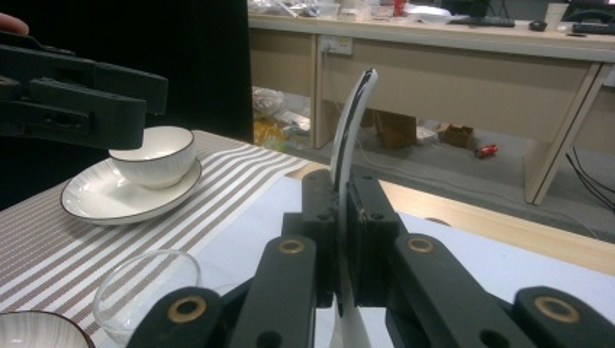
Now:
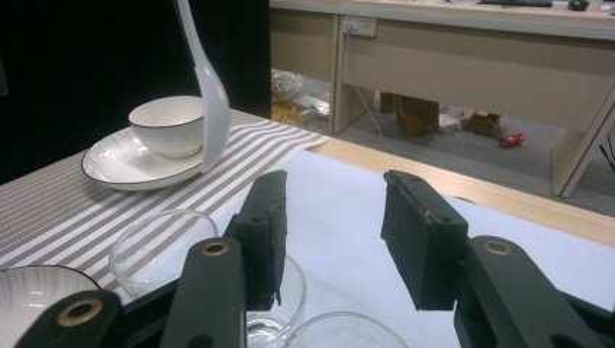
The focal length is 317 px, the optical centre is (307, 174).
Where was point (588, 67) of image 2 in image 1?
[549, 83]
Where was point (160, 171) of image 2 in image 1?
[141, 203]
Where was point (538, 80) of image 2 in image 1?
[506, 95]
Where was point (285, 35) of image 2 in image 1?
[265, 54]
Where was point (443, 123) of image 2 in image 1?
[420, 136]
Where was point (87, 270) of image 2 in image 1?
[65, 314]
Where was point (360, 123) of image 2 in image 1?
hidden
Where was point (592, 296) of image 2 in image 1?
hidden
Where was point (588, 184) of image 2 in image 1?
[557, 191]
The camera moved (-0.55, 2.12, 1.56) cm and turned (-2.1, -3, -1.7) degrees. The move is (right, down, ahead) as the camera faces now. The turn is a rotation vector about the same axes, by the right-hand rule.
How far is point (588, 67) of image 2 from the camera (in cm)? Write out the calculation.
In image 1: (549, 83)
Lens distortion: small
Corrected for the turn = (549, 83) rotated by (2.1, 3, 1.7) degrees = (582, 74)
Parallax in y = 74 - 67 = 7 px, too small to triangulate
Estimated depth ≈ 120.7 cm
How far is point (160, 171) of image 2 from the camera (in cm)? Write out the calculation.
In image 1: (141, 203)
Lens distortion: small
Corrected for the turn = (141, 203) rotated by (2.1, 3, 1.7) degrees = (161, 186)
Parallax in y = 186 - 171 = 15 px
Pixels from centre = 186 - 174 = 12 px
Depth = (focal length * move down - pixels from centre * move ahead) / parallax = (317 * 2.12 - 12 * 1.56) / 15 = (672.04 - 18.72) / 15 = 653.32 / 15 = 43.6 cm
